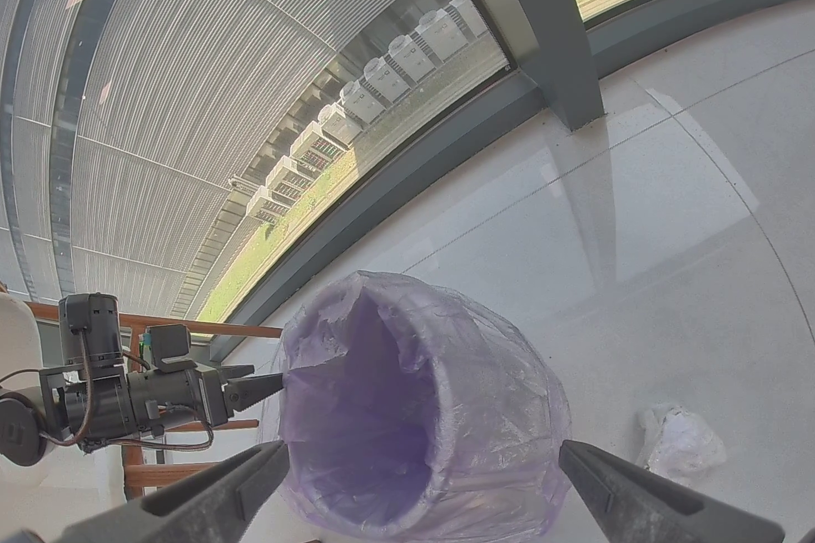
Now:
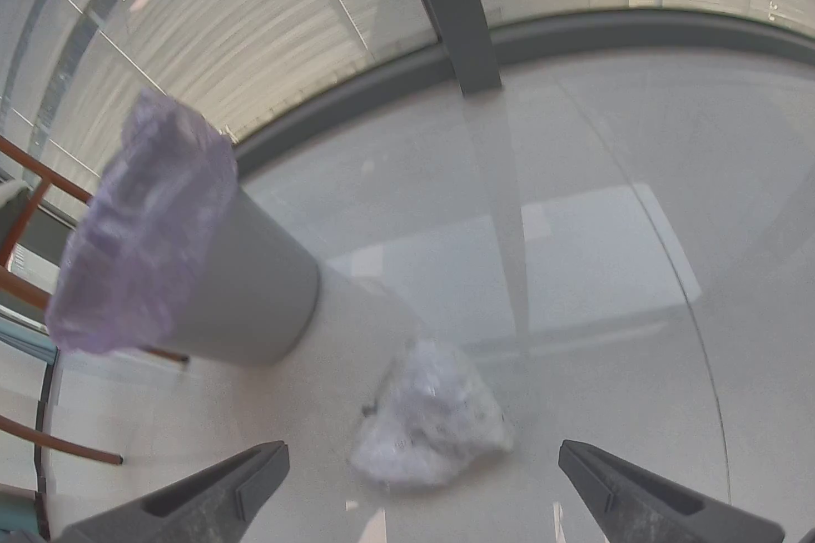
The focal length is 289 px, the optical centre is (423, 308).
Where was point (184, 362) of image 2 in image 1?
hidden
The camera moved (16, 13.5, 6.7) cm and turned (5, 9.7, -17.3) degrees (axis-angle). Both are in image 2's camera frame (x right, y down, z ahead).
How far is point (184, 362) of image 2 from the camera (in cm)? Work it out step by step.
In image 1: hidden, so can't triangulate
Estimated depth ≈ 37.7 cm
